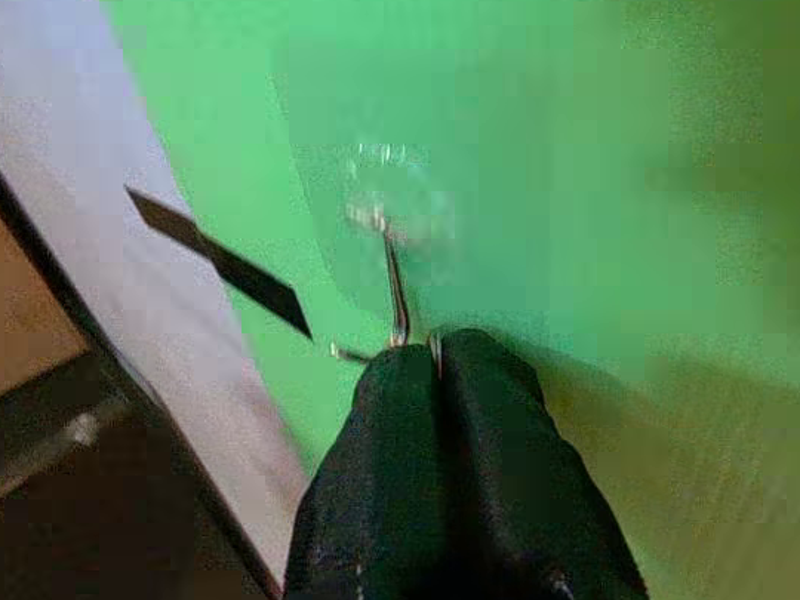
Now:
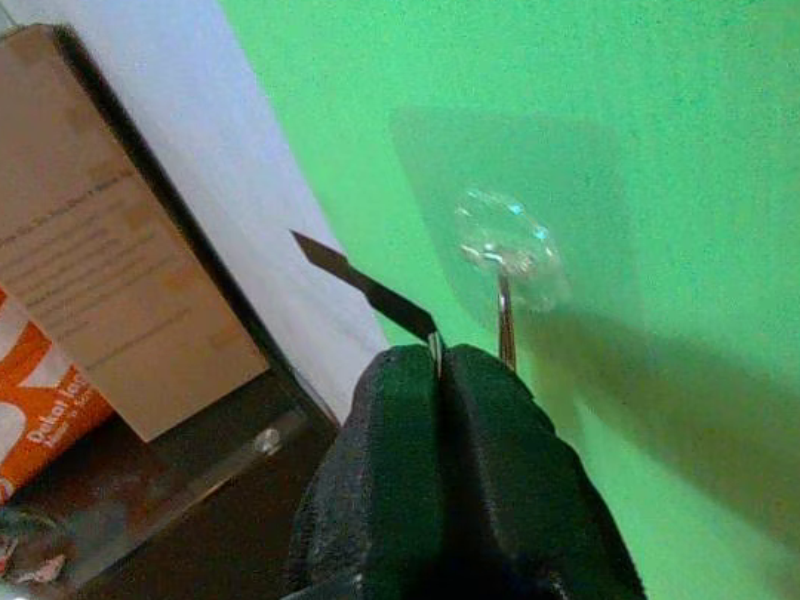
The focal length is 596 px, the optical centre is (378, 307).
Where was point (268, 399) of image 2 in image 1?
[81, 384]
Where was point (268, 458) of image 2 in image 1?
[80, 447]
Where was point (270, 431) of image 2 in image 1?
[85, 419]
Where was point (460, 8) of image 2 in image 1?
out of view
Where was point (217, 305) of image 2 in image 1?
[24, 275]
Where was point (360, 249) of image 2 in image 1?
[214, 212]
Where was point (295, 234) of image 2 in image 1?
[131, 193]
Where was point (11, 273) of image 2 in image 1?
out of view
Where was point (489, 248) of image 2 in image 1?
[376, 212]
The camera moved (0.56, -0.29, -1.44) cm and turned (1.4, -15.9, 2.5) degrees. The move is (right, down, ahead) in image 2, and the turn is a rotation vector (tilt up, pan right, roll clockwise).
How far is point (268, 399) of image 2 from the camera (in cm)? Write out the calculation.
In image 1: (81, 384)
Lens distortion: small
Corrected for the turn = (81, 384) rotated by (-1.4, 15.9, -2.5) degrees = (269, 400)
Shift in x = 269 - 268 = 1 px, too small to triangulate
Depth by eye ≈ 64.2 cm
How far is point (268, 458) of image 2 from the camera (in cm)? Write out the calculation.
In image 1: (80, 447)
Lens distortion: small
Corrected for the turn = (80, 447) rotated by (-1.4, 15.9, -2.5) degrees = (271, 458)
Shift in x = 271 - 268 = 3 px, too small to triangulate
Depth by eye ≈ 58.6 cm
